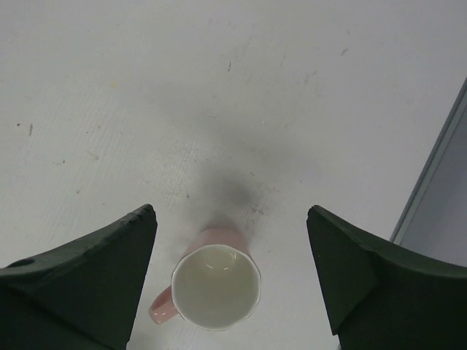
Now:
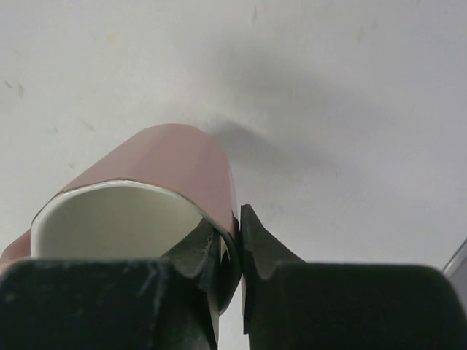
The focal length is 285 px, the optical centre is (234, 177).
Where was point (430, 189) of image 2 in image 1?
[368, 186]
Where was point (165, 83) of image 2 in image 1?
[161, 117]
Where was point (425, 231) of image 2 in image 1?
[369, 218]
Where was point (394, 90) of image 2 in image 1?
[334, 115]
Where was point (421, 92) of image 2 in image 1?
[352, 116]
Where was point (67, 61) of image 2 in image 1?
[75, 103]
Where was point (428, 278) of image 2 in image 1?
on the gripper
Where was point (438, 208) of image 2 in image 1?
[375, 199]
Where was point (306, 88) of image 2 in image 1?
[271, 117]
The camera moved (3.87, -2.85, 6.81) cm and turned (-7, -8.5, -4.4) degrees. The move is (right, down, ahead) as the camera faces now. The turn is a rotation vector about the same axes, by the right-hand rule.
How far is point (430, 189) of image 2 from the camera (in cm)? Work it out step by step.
Match in image 1: (368, 186)
Lens distortion: small
Corrected for the turn = (368, 186) rotated by (7, 8.5, 4.4) degrees = (424, 163)
Disparity in y = 163 - 189 = -26 px
Pixels from centre = 163 - 177 = -14 px
Depth = (focal length * move down - pixels from centre * move ahead) / disparity = (285 * (-2.85) - (-14) * 6.81) / (-26) = (-812.25 - (-95.34)) / (-26) = -716.91 / (-26) = 27.6 cm
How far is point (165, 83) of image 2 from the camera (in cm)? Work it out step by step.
Match in image 1: (161, 117)
Lens distortion: small
Corrected for the turn = (161, 117) rotated by (7, 8.5, 4.4) degrees = (209, 78)
Disparity in x = 209 - 165 = 44 px
Pixels from centre = 209 - 234 = -25 px
Depth = (focal length * move right - pixels from centre * move ahead) / disparity = (285 * 3.87 - (-25) * 6.81) / 44 = (1102.95 - (-170.25)) / 44 = 1273.2 / 44 = 28.9 cm
